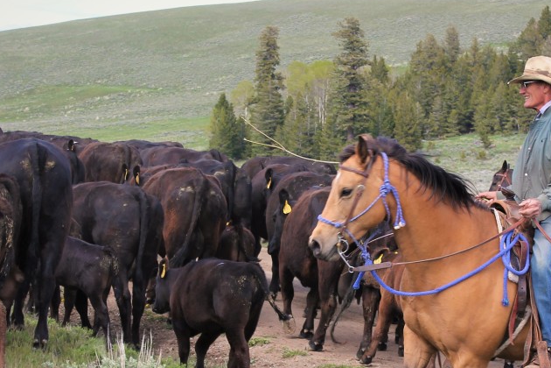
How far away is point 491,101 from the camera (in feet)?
237

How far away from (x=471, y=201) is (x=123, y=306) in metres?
6.65

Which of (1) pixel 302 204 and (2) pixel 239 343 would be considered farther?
(1) pixel 302 204

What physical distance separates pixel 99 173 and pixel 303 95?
5468 centimetres

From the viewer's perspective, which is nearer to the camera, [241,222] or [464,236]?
[464,236]

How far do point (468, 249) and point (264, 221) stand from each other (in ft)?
46.4

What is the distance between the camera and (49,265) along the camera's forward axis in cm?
1079

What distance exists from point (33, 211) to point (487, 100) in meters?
65.6

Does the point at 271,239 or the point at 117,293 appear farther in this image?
the point at 271,239

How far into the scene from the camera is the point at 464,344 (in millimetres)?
7017

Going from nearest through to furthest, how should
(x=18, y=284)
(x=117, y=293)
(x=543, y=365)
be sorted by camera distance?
(x=543, y=365)
(x=18, y=284)
(x=117, y=293)

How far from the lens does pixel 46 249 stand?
1083 cm

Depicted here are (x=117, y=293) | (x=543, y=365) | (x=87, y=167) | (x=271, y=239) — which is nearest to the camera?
(x=543, y=365)

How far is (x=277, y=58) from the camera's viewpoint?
70.7 m

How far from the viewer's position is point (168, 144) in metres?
32.8

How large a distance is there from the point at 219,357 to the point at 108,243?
241 centimetres

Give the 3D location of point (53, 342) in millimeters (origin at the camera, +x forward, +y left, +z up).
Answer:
(10713, 2569, -1834)

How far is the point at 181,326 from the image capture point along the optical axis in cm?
1134

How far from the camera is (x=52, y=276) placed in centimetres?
1068

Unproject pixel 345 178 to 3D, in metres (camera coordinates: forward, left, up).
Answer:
(6.94, -0.53, 0.04)

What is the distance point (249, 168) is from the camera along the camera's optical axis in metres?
25.6

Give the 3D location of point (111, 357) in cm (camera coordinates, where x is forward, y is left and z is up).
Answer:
(887, 158, -168)

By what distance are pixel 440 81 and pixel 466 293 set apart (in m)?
73.8
